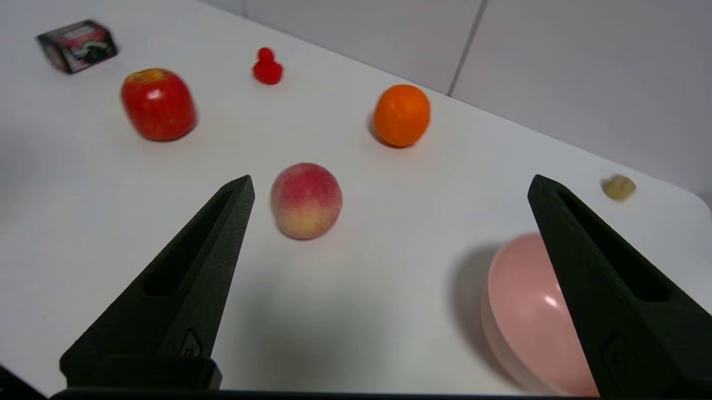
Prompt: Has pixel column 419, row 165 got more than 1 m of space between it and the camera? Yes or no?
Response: No.

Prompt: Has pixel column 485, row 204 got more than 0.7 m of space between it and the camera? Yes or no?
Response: No.

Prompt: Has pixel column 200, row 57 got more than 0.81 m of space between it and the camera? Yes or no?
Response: No.

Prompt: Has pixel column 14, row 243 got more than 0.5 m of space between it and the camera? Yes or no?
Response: No.

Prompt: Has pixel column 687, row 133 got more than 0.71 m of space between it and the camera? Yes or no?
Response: No.

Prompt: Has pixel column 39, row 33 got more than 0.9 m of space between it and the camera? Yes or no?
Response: No.

